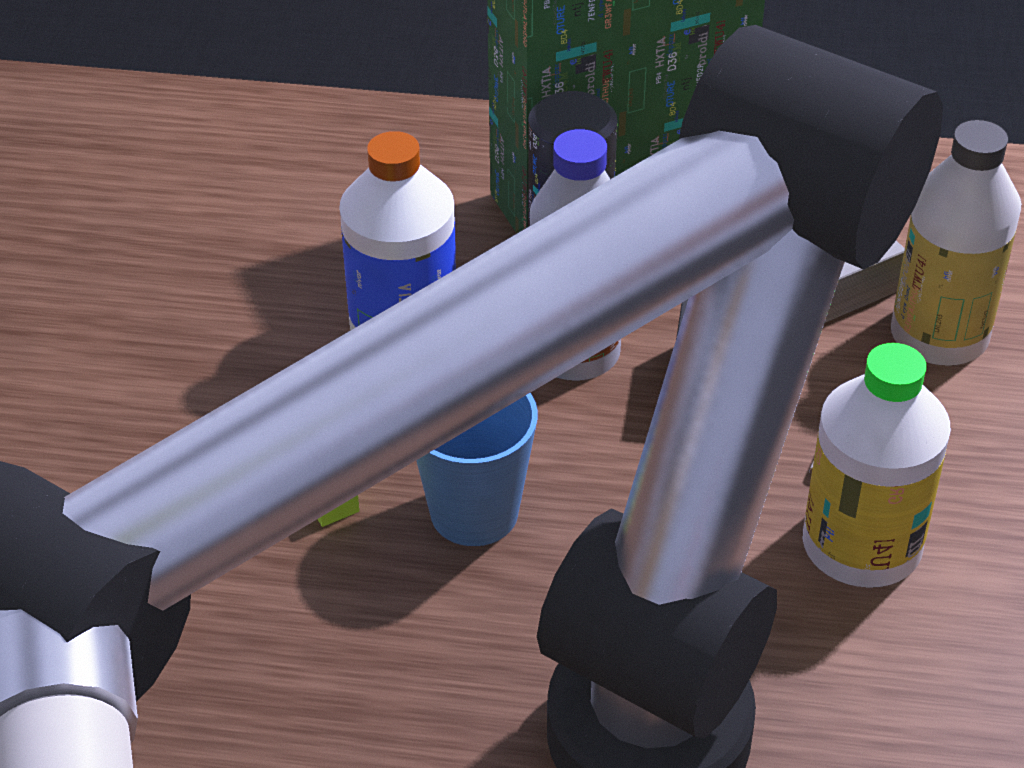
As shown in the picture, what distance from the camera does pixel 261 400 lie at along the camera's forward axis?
797mm

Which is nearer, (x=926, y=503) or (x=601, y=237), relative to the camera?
(x=601, y=237)

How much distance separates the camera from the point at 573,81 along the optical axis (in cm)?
119.8

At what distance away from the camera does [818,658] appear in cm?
104.7

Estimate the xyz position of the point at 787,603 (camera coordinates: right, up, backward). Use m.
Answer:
(0.151, -0.120, -1.073)

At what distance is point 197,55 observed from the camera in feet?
8.53

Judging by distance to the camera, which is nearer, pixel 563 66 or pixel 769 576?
pixel 769 576

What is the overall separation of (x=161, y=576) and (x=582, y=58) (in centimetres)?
52.2

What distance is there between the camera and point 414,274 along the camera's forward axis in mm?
1157

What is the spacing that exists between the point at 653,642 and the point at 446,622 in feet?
0.63

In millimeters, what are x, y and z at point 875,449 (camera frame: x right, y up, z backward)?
(188, -34, -1011)

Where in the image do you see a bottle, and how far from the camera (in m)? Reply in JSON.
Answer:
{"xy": [876, 471], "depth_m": 1.015}

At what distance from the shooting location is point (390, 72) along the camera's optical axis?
8.439 feet

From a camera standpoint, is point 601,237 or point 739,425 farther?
point 739,425

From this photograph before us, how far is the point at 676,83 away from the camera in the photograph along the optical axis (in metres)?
1.23

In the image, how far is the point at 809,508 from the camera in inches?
42.54

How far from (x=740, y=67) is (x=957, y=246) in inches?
13.95

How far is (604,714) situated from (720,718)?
60 mm
